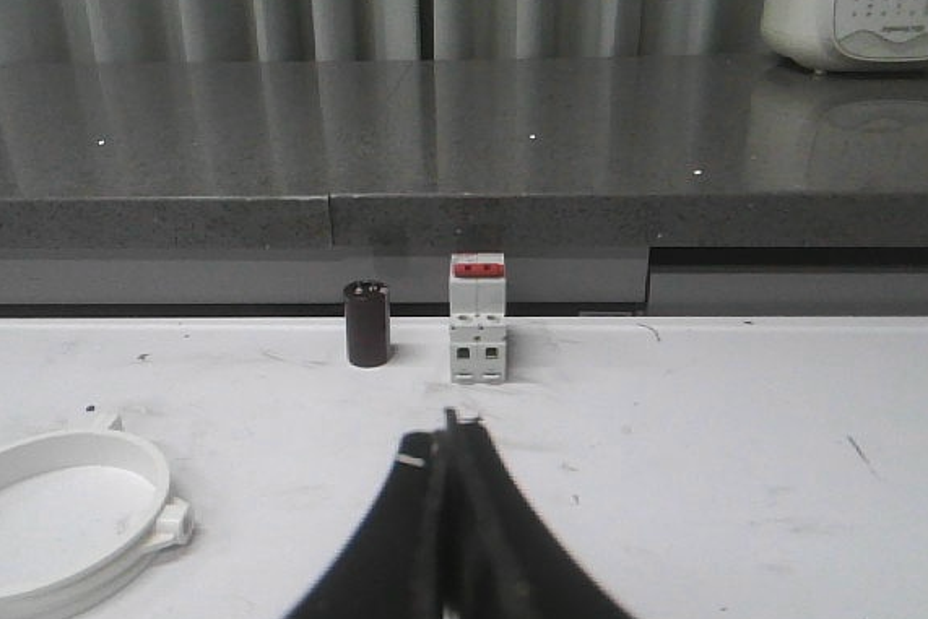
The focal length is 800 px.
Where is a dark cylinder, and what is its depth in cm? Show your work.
Position in the image: (364, 296)
Endpoints: (367, 281), (367, 366)
Size in pixels = 366 - 281 = 85 px
Physical size ≈ 5.6 cm
Depth = focal length × physical size / size in pixels = 800 × 5.6 / 85 = 52.7 cm
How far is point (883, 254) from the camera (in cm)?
57.1
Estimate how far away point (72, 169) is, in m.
0.639
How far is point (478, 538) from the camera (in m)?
0.083
